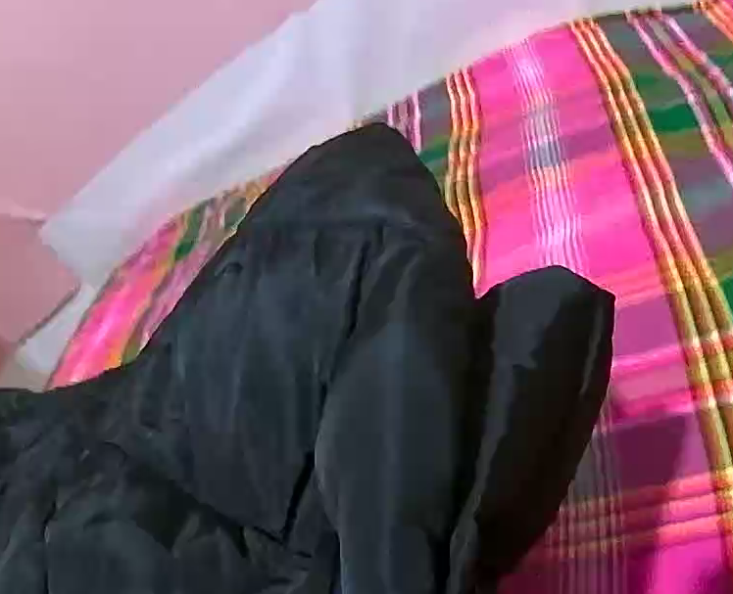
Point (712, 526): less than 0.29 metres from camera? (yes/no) Yes.
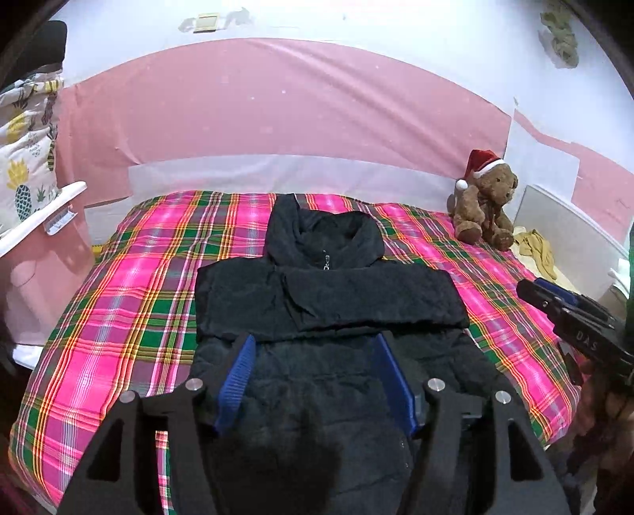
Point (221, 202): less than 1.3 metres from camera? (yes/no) Yes.
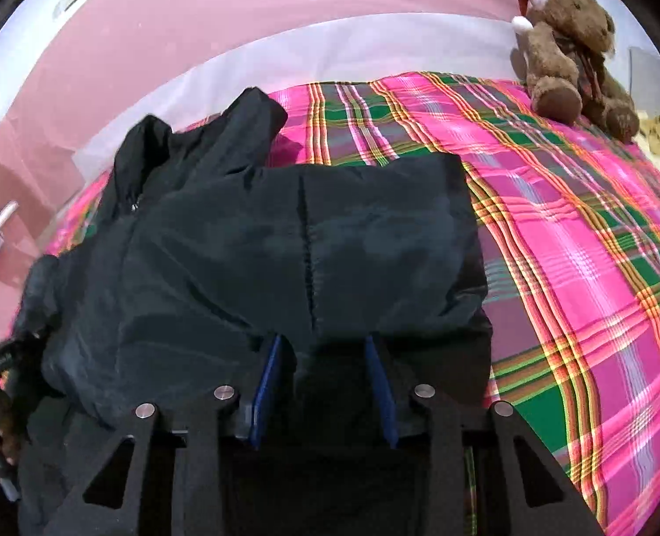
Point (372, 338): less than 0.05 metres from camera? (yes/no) No.
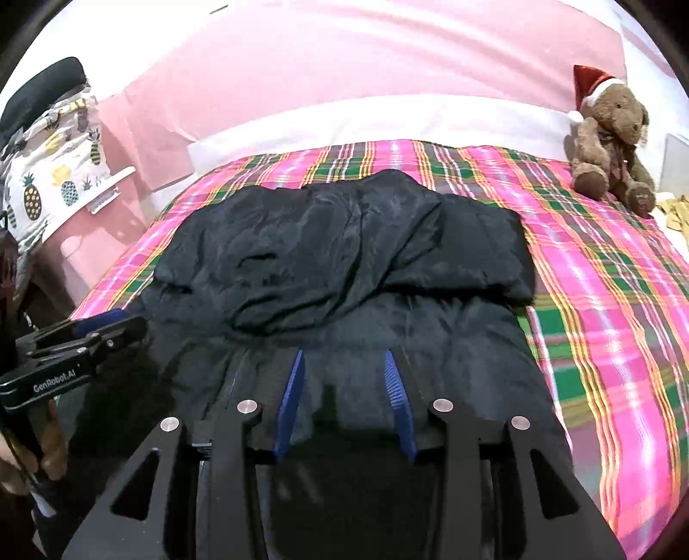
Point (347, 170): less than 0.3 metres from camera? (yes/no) No.
